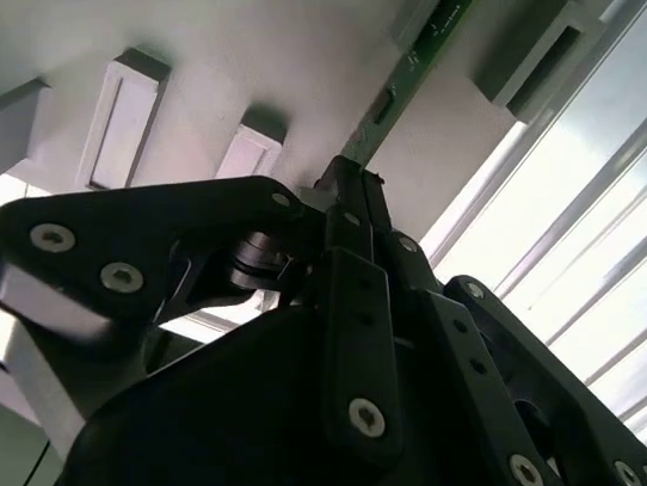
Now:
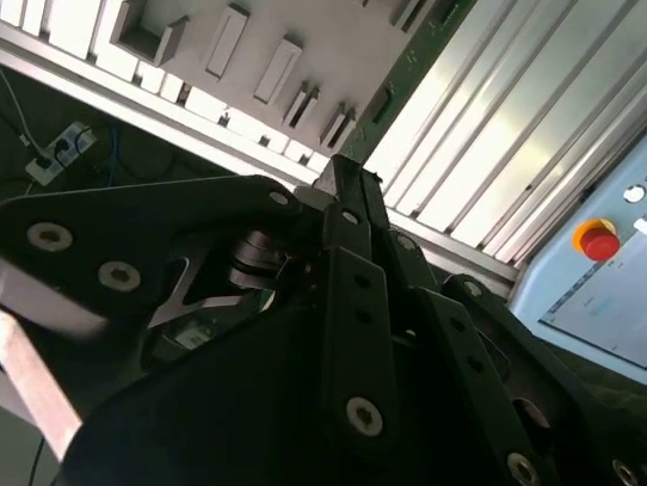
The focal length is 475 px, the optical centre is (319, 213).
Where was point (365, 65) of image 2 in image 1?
[416, 164]
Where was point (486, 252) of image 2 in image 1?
hidden
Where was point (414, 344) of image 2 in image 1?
on the gripper
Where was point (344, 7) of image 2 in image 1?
[372, 52]
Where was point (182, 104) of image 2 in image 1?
hidden
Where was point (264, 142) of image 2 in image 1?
hidden
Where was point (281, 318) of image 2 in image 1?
on the gripper
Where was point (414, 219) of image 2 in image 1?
hidden
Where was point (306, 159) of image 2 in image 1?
hidden
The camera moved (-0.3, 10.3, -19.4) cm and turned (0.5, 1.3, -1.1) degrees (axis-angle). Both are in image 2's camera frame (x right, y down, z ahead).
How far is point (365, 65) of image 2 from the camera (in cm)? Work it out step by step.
Match in image 1: (416, 164)
Lens distortion: small
With the camera's turn undone = (416, 164) rotated by (-0.5, -1.3, 1.1) degrees = (406, 170)
Disparity in y = 170 − 65 = 105 px
Pixels from centre = 170 − 213 = -43 px
Depth = (focal length × move down − pixels from centre × move ahead) ÷ disparity = (475 × 10.3 − (-43) × (-19.4)) ÷ 105 = (4892.5 − 834.2) ÷ 105 = 4058.3 ÷ 105 = 38.7 cm
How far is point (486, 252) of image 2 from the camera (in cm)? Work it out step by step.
Match in image 1: hidden, so can't triangulate
Estimated depth ≈ 48.0 cm
